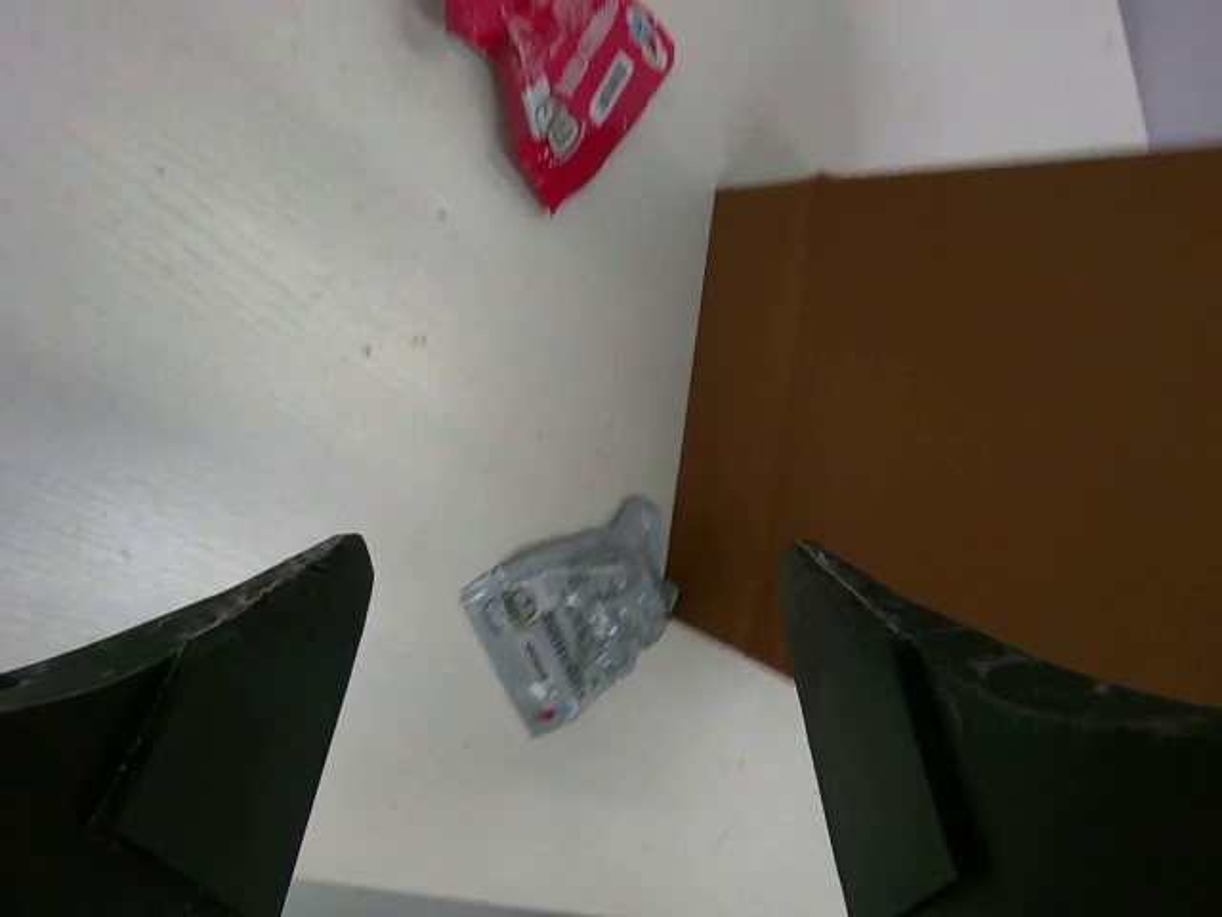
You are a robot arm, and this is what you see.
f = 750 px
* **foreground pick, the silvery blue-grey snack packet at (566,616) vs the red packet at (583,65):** The red packet.
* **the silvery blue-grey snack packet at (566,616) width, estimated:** 8 cm.
